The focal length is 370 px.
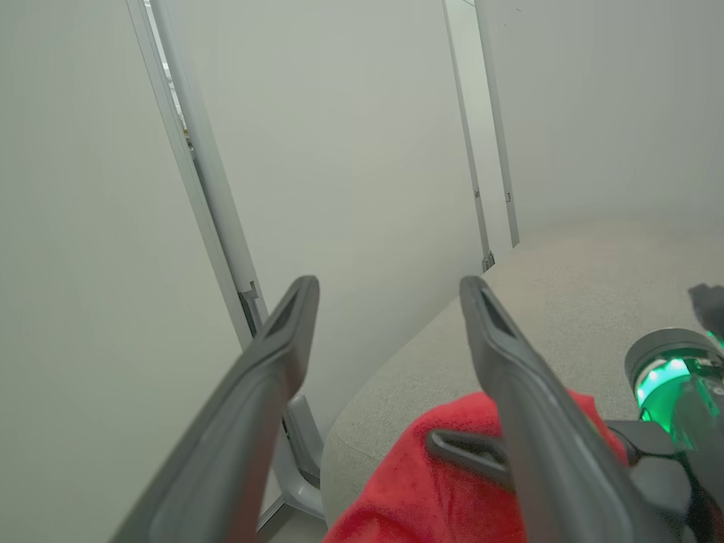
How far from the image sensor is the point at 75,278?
0.516 m

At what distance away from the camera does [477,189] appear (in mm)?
1441

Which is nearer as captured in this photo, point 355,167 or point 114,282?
point 114,282

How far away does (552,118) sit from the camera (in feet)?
3.675

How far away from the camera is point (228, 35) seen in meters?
0.661

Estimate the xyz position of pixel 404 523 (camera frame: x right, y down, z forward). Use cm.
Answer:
(1.4, 8.5, 12.3)

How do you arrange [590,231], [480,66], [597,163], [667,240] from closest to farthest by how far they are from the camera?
[667,240] → [590,231] → [597,163] → [480,66]

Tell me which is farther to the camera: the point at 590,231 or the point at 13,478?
the point at 590,231

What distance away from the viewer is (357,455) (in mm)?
452

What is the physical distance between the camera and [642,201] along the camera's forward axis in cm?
102.9

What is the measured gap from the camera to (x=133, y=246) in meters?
0.568

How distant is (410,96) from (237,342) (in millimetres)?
861

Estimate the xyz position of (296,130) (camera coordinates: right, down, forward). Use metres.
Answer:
(-0.137, -0.297, 0.779)

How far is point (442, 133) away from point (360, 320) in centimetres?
73.2

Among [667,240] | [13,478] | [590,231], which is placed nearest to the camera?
[13,478]

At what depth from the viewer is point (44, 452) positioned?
0.490 meters

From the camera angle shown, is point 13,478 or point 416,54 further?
point 416,54

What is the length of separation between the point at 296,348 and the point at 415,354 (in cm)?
51.7

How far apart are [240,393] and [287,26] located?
0.873m

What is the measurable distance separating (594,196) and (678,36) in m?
0.477

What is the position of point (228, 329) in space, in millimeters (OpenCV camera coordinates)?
(-235, 104, 684)

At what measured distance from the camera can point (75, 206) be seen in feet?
1.685

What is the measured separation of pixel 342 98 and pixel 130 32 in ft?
1.462
